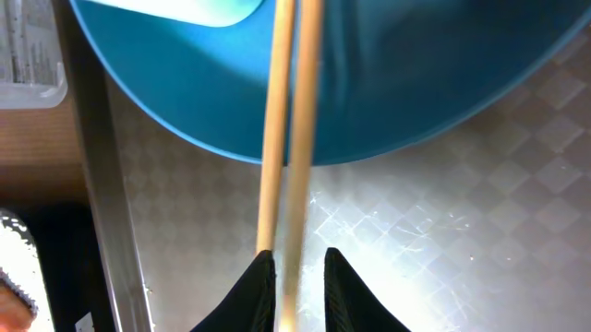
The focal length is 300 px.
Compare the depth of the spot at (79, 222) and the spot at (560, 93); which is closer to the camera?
The spot at (560, 93)
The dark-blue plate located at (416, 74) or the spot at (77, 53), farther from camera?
The spot at (77, 53)
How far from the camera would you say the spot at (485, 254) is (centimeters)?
Around 13.7cm
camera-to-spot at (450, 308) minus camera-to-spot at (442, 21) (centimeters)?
Around 2.8cm
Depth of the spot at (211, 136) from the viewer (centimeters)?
Around 11.9cm
